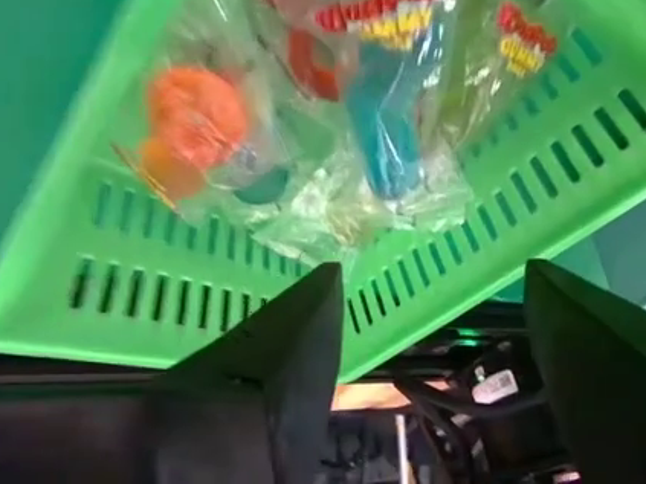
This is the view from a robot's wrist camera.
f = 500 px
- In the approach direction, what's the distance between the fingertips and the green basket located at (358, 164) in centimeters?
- Still 3.2 cm.
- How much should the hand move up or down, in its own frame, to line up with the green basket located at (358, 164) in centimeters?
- 2.0 cm up in the tool frame.
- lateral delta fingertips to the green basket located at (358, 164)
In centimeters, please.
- Should be 1.8 cm to the left.
